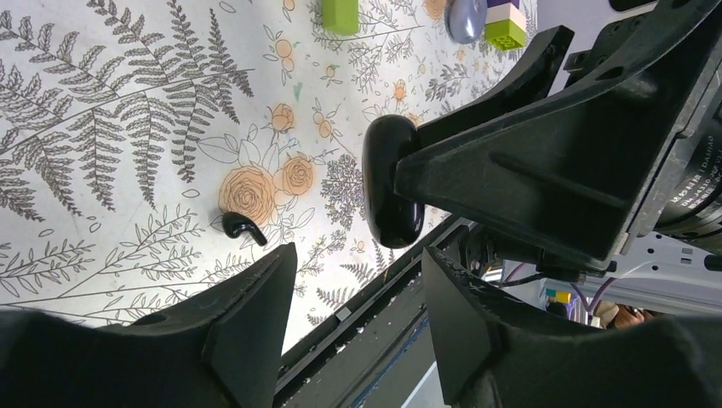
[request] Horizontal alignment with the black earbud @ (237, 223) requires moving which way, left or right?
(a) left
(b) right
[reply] a
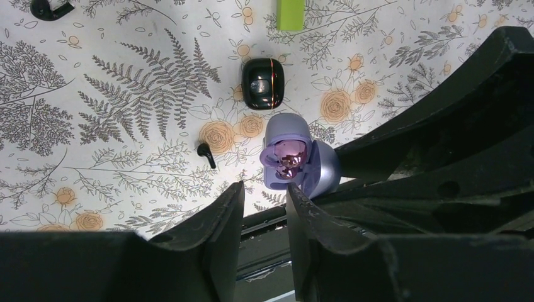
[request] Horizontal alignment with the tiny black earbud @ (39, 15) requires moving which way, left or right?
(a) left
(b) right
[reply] a
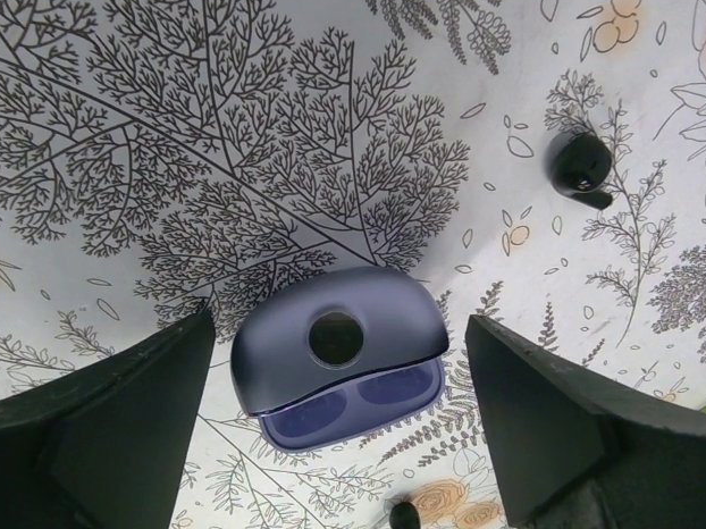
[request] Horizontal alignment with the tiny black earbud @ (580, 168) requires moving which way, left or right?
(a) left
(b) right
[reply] b
